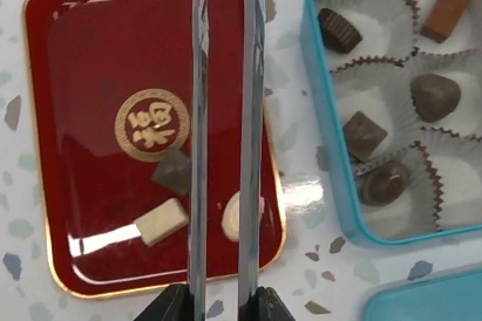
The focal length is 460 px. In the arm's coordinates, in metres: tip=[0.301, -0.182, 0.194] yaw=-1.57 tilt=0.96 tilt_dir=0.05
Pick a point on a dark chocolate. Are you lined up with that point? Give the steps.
Dark chocolate: pixel (435, 94)
Where the gripper would land if lowered straight down: (250, 283)
Error right in the image ≈ 0.128 m
Error up in the image ≈ 0.130 m
Image right, in the arm's axes = (cos(yaw), sin(yaw)) = (cos(-1.57), sin(-1.57)) = (0.001, -1.000)
Image up, in the arm's axes = (-sin(yaw), cos(yaw)) = (1.000, 0.001)
Move = error right * image right + error up * image up = 0.128 * (0.001, -1.000) + 0.130 * (1.000, 0.001) = (0.130, -0.128) m
Goal = tip + move = (0.301, -0.182) + (0.130, -0.128) = (0.431, -0.310) m
Distance to move = sqrt(0.130^2 + (-0.128)^2) = 0.182 m
Lined up (within 0.02 m)? 0.182 >= 0.02, so no
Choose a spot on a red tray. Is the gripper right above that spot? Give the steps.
Red tray: pixel (110, 29)
Where the gripper would land if lowered straight down: (250, 283)
Error right in the image ≈ -0.108 m
Error up in the image ≈ 0.194 m
Image right, in the arm's axes = (cos(yaw), sin(yaw)) = (cos(-1.57), sin(-1.57)) = (0.001, -1.000)
Image up, in the arm's axes = (-sin(yaw), cos(yaw)) = (1.000, 0.001)
Move = error right * image right + error up * image up = -0.108 * (0.001, -1.000) + 0.194 * (1.000, 0.001) = (0.194, 0.108) m
Goal = tip + move = (0.301, -0.182) + (0.194, 0.108) = (0.495, -0.074) m
Distance to move = sqrt(0.194^2 + 0.108^2) = 0.222 m
Lined up (within 0.02 m)? 0.222 >= 0.02, so no
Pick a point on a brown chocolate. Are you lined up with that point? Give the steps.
Brown chocolate: pixel (362, 134)
Where the gripper would land if lowered straight down: (250, 283)
Error right in the image ≈ 0.078 m
Error up in the image ≈ 0.103 m
Image right, in the arm's axes = (cos(yaw), sin(yaw)) = (cos(-1.57), sin(-1.57)) = (0.001, -1.000)
Image up, in the arm's axes = (-sin(yaw), cos(yaw)) = (1.000, 0.001)
Move = error right * image right + error up * image up = 0.078 * (0.001, -1.000) + 0.103 * (1.000, 0.001) = (0.103, -0.078) m
Goal = tip + move = (0.301, -0.182) + (0.103, -0.078) = (0.404, -0.260) m
Distance to move = sqrt(0.103^2 + (-0.078)^2) = 0.129 m
Lined up (within 0.02 m)? 0.129 >= 0.02, so no
